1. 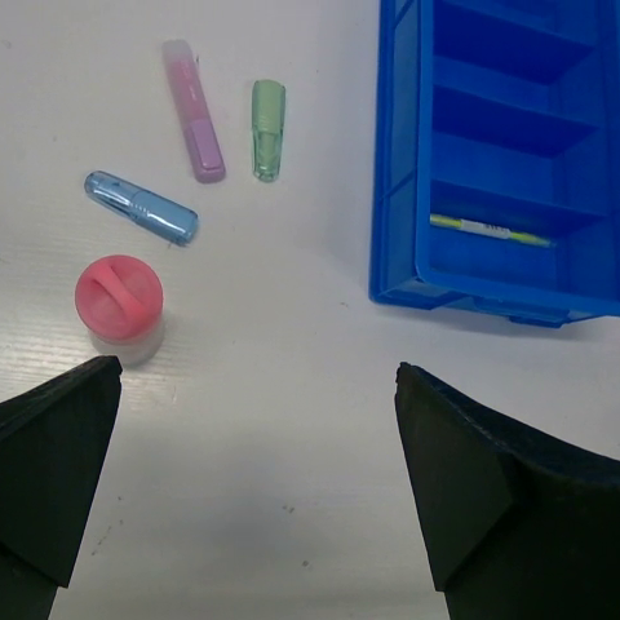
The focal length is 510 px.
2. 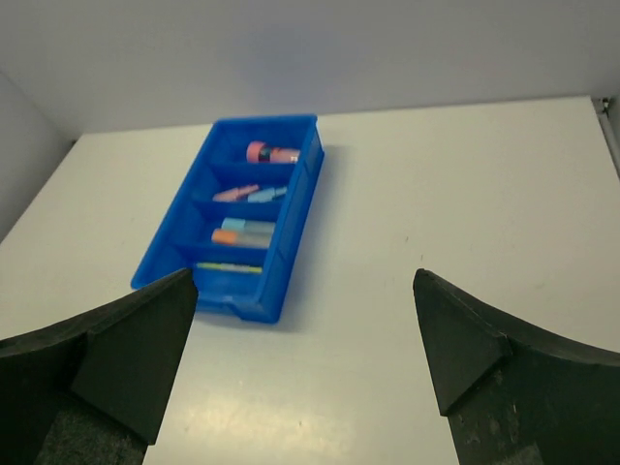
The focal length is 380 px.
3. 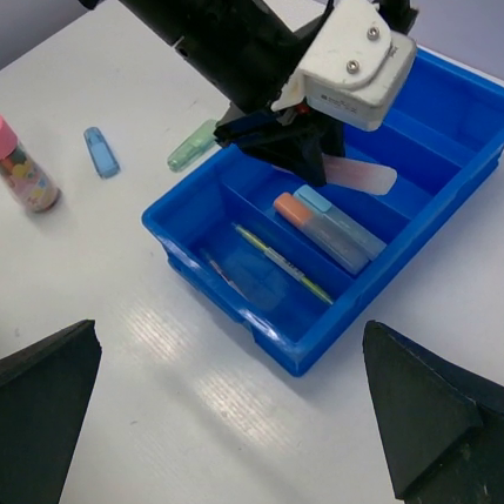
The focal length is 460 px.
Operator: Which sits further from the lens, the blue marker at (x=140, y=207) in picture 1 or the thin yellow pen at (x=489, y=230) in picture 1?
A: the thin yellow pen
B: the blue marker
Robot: A
